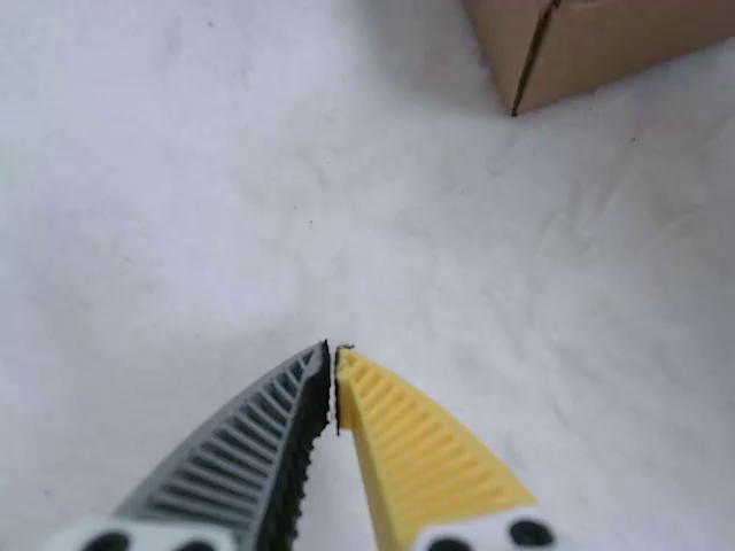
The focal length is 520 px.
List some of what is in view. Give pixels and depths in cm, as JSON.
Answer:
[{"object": "counter", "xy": [173, 173], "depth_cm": 16.7}]

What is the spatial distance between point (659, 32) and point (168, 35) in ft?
0.488

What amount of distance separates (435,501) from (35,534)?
0.454 ft

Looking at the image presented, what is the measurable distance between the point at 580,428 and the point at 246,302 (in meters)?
0.100

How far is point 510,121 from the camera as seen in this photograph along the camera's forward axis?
15.2 cm

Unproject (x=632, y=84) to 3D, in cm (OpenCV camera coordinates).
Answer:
(7.4, -5.5, 14.8)

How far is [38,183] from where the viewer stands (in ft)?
0.573

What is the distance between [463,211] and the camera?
15.1 cm

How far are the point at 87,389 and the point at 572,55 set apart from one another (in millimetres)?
165

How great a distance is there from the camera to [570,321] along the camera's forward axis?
0.141 metres

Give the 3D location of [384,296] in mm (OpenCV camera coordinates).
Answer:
(4, 6, 151)

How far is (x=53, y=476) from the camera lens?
0.158m

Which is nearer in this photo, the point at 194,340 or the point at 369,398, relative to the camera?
the point at 369,398

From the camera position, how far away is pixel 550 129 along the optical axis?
15.0 centimetres

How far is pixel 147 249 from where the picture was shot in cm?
16.5

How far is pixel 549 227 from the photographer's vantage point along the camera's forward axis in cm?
14.6

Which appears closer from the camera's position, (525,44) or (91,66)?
(525,44)
